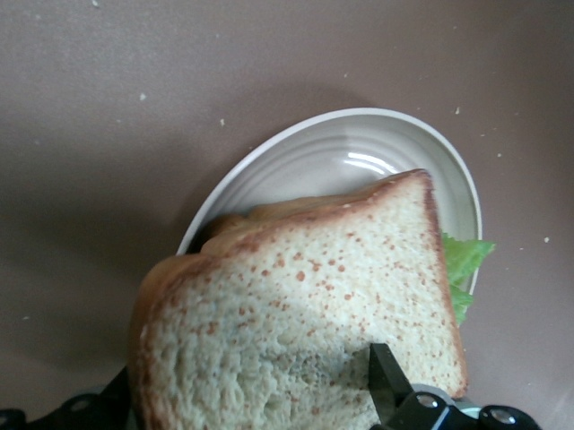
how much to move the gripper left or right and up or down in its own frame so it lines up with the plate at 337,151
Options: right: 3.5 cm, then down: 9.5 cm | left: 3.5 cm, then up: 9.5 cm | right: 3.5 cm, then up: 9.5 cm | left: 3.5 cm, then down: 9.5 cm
right: 3.5 cm, then up: 9.5 cm
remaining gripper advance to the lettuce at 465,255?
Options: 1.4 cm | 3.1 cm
3.1 cm
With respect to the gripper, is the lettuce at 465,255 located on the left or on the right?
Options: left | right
right
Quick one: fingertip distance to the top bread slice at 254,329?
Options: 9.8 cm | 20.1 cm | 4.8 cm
4.8 cm
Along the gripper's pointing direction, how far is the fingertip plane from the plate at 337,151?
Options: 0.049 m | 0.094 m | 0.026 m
0.026 m
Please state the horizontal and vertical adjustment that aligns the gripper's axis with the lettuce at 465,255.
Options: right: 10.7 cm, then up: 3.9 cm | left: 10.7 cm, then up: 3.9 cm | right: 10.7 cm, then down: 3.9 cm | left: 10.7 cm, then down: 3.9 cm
right: 10.7 cm, then up: 3.9 cm
